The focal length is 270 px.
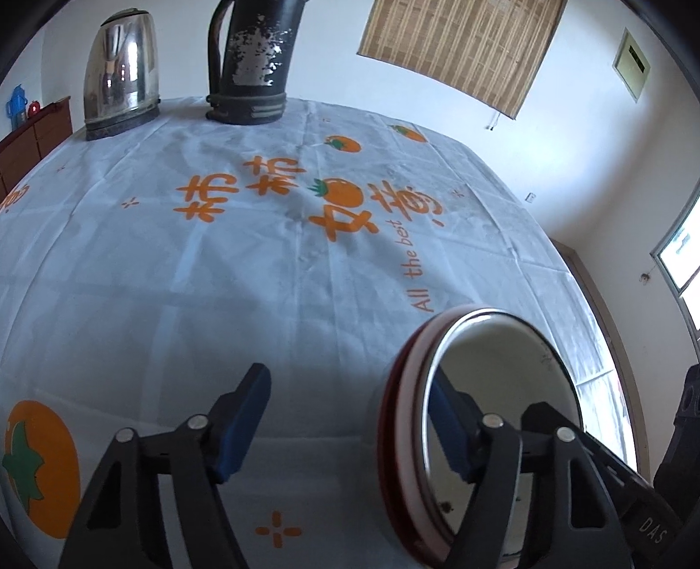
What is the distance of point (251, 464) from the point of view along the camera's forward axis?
103 millimetres

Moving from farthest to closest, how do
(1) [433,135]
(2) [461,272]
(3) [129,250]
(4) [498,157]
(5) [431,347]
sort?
(4) [498,157]
(1) [433,135]
(2) [461,272]
(3) [129,250]
(5) [431,347]

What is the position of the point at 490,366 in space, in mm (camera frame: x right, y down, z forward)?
(74, 42, 123)

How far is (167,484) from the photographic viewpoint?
0.265 feet

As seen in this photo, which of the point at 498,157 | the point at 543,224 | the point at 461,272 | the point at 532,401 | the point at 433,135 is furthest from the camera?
the point at 543,224

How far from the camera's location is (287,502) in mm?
95

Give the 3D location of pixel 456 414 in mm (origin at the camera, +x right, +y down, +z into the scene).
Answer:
(34, 41, 74)

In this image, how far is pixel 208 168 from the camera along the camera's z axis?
243 mm

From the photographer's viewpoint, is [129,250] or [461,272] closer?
[129,250]

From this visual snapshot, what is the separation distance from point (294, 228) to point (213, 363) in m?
0.124

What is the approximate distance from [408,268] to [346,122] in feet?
1.231

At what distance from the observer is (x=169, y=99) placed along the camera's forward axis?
16.13 inches

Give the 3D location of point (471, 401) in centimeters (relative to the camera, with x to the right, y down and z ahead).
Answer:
(4.2, 3.9, 8.0)

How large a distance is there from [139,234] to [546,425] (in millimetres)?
291

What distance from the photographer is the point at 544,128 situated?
4.742ft

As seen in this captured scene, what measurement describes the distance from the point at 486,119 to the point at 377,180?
1.813 metres

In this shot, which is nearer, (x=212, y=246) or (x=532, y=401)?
(x=532, y=401)

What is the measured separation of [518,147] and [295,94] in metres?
1.653

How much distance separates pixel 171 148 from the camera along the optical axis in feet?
0.853

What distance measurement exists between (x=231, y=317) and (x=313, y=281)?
0.200 feet

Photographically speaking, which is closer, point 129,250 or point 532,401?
point 532,401

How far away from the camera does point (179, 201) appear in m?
0.202

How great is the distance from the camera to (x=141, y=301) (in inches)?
5.37
